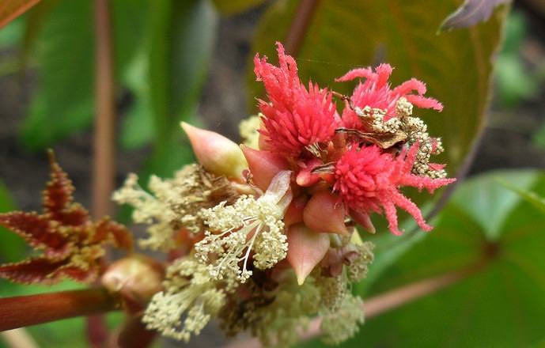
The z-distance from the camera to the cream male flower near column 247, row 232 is 14.4 cm.
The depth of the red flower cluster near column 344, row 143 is 14.5 cm.
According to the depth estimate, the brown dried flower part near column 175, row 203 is 16.1 cm from the camera.
